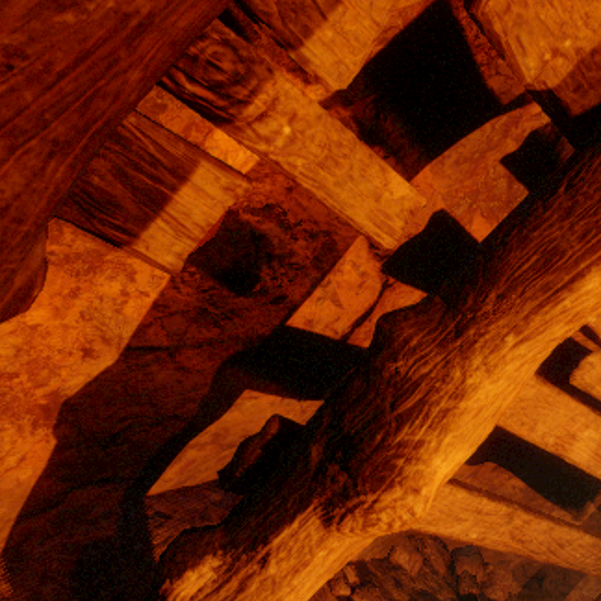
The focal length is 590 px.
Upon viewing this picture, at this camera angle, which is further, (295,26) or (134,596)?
(134,596)

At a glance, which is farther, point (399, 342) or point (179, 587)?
point (179, 587)

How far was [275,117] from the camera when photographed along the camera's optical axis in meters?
1.14

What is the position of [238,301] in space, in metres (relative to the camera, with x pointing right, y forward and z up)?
(-0.19, 2.06, 0.00)

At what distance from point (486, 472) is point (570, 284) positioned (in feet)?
9.30

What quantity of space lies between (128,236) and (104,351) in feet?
2.69

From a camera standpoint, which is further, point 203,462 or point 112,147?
point 203,462

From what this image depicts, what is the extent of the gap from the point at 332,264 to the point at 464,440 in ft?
3.06

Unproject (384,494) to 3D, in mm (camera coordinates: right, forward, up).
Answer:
(199, 1332, -433)

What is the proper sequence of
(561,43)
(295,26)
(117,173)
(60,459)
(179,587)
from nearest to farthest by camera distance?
(295,26)
(117,173)
(561,43)
(179,587)
(60,459)

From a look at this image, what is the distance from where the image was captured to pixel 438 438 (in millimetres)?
1332

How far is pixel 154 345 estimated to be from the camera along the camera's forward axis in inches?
79.5

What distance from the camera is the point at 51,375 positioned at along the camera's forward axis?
1.87 meters

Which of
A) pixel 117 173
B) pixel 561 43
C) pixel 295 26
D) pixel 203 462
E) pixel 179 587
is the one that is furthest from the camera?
pixel 203 462

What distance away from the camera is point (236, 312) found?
209 centimetres

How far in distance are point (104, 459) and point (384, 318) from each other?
1.25m

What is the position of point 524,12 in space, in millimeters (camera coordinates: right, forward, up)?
(465, 1145, 600)

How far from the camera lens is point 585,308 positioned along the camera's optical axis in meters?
1.19

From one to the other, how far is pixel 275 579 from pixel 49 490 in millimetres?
972

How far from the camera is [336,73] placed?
1108 mm

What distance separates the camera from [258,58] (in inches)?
42.2

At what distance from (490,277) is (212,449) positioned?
1.60 metres

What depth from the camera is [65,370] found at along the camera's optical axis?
6.22 feet
